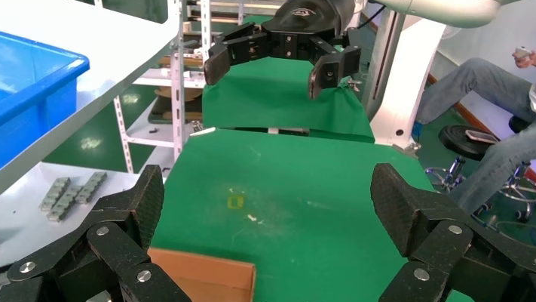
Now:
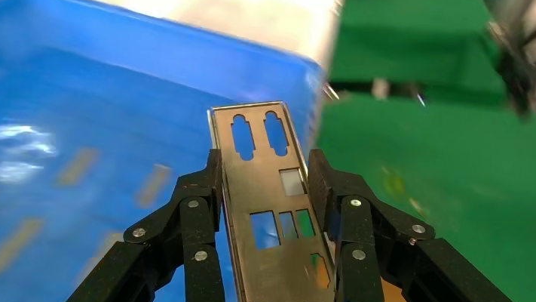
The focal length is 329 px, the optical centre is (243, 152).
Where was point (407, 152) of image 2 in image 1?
[255, 175]
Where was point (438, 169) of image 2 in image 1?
[278, 187]
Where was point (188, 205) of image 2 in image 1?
on the gripper
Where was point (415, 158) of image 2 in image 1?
[260, 179]
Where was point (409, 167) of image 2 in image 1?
[254, 186]
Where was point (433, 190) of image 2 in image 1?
[270, 204]
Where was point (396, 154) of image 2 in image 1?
[245, 177]
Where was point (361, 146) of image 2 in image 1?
[215, 172]
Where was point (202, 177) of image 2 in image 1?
on the gripper
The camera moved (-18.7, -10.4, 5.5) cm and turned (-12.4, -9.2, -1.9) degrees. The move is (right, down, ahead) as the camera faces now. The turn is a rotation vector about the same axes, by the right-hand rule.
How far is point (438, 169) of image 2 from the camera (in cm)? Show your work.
Same point in image 1: (278, 187)
Lens distortion: small
Without the rotation = (278, 187) rotated by (12.4, 9.2, 1.9) degrees = (333, 117)
Shift in x = 333 - 438 = -105 px
Pixels from centre = 333 - 243 = 90 px
Depth = (focal length * move right - pixels from centre * move ahead) / shift = (329 * (-18.7) - 90 * 5.5) / (-105) = (-6152.3 - 495) / (-105) = -6647.3 / (-105) = 63.3 cm
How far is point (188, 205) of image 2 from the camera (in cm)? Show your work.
Same point in image 1: it moves with the camera, so can't triangulate
Estimated depth: about 11.9 cm
